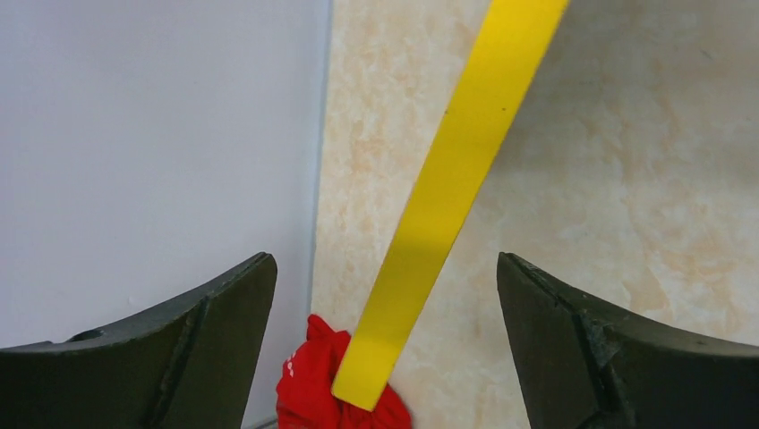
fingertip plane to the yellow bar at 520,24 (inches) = 2.0
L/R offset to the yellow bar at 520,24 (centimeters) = right 4.5
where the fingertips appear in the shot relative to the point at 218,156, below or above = below
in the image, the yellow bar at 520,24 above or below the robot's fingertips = above
